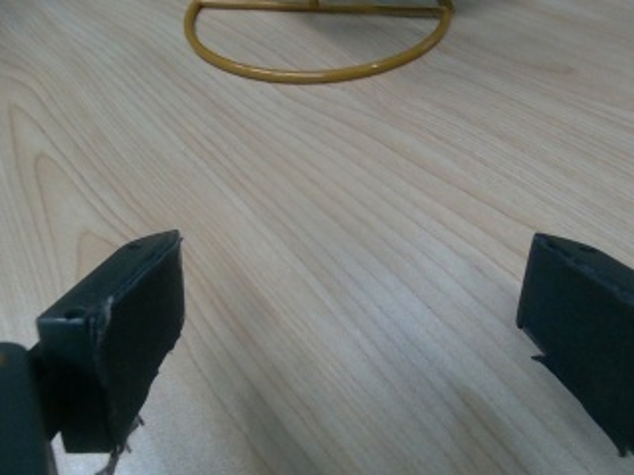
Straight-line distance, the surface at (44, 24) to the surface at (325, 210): 10 inches.
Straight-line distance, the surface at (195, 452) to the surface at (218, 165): 4 inches.
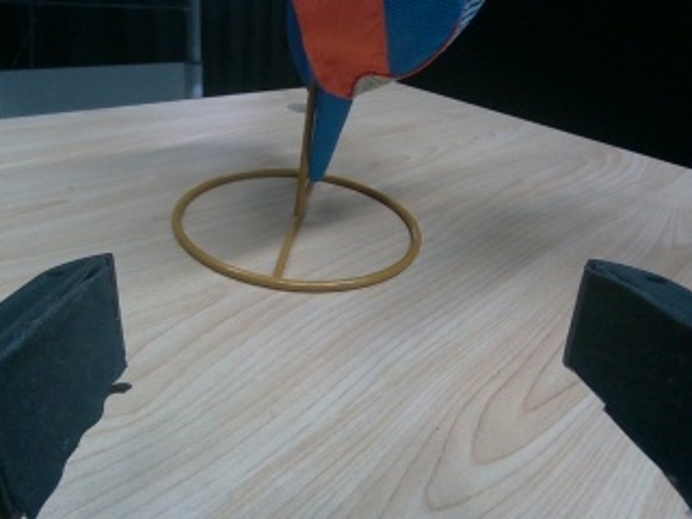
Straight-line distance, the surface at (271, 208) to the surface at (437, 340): 6 inches.
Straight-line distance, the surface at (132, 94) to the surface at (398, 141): 61 inches.
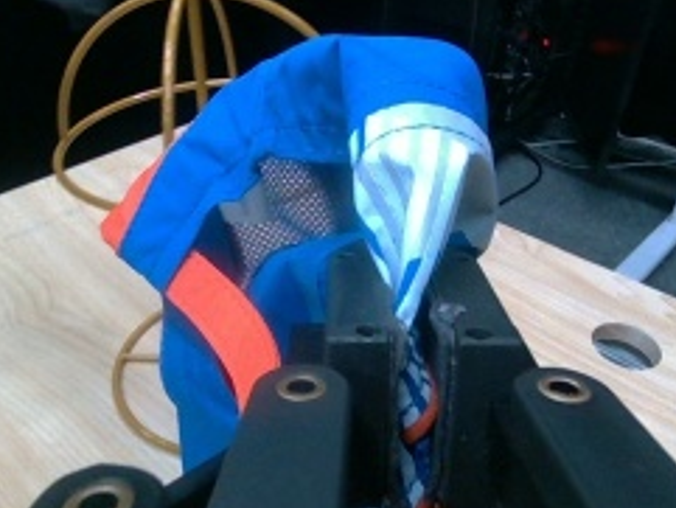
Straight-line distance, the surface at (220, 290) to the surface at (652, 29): 65 inches.
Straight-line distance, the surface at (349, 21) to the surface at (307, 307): 62 inches.
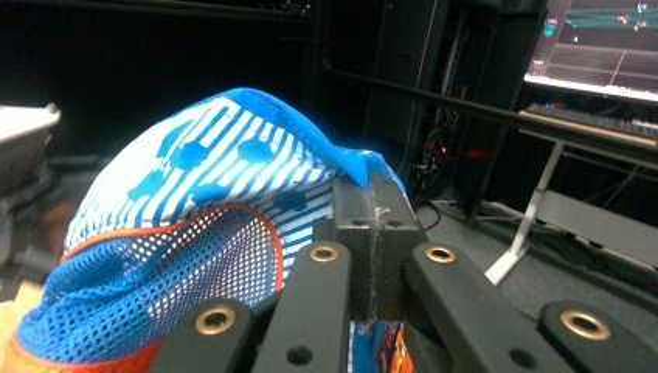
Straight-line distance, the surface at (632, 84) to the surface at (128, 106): 69 inches.
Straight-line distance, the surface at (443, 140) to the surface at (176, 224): 85 inches.
